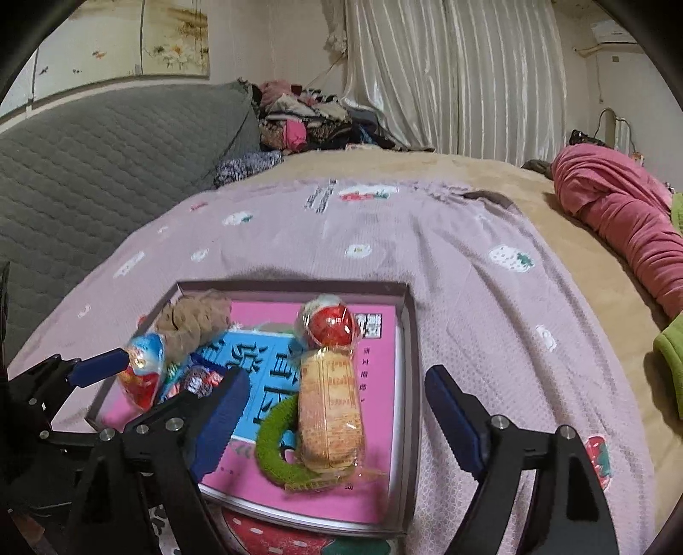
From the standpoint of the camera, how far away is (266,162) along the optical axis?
3.594 ft

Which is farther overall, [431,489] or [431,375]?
[431,489]

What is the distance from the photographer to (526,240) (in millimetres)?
358

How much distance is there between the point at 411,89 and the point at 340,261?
228.5cm

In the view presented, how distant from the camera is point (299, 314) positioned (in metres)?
0.23

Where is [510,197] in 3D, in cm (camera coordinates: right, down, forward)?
(47.6, -28.0, 57.5)

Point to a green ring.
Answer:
(273, 448)

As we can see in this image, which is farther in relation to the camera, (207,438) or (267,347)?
(267,347)

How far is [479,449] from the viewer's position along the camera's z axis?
62 mm

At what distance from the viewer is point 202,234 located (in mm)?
473

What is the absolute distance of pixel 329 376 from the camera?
0.17 m

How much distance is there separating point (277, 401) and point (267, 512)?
0.315 feet

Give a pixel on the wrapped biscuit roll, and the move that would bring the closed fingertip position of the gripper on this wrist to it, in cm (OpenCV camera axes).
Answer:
(329, 410), offset (-0.7, 3.1, 1.8)

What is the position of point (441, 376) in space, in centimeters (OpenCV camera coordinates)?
(4.3, 3.3, 10.1)

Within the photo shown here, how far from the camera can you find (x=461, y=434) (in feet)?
0.24

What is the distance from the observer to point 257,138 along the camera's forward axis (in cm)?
132.1

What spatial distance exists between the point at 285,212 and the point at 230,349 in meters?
0.35

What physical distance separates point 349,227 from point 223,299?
0.763 ft
